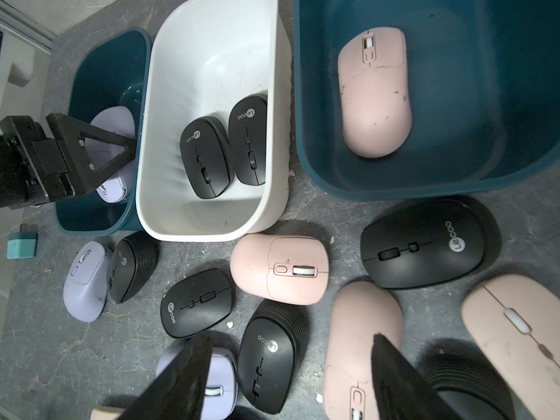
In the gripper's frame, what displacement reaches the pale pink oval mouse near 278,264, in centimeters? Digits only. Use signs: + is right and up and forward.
(-1.5, -4.7, 10.5)
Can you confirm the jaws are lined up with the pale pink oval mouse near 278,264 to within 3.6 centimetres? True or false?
False.
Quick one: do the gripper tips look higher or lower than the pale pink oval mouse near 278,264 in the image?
Lower.
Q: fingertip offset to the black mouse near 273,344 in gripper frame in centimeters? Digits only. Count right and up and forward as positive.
(-1.8, -10.4, 7.3)
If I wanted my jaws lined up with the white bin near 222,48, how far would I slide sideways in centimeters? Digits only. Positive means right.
-9.3
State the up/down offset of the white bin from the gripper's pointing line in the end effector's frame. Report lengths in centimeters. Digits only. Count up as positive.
12.6
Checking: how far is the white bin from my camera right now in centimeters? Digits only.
30.0
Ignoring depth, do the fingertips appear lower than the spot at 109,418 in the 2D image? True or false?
False.
